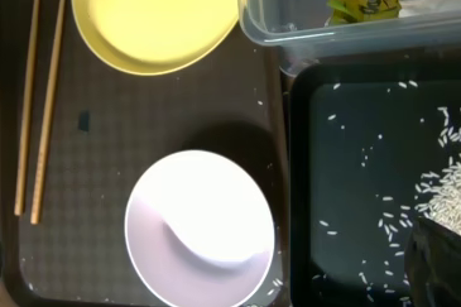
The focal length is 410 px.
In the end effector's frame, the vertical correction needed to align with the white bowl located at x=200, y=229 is 17.1 centimetres down.
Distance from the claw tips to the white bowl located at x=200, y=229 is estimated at 26.3 centimetres.
